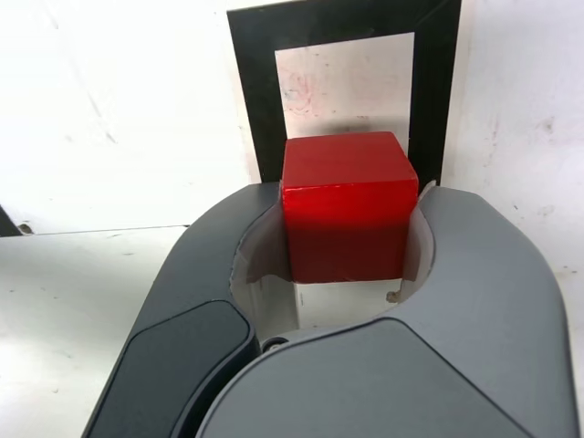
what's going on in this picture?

a gray gripper has a shiny red cube between its jaws, above a scuffed white surface with a black square outline on it.

distance from camera to the red cube near x=347, y=205? In millimeters, please.

104 mm.

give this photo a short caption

red cube between gripper jaws

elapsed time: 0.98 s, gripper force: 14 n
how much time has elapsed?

0.98 s have elapsed.

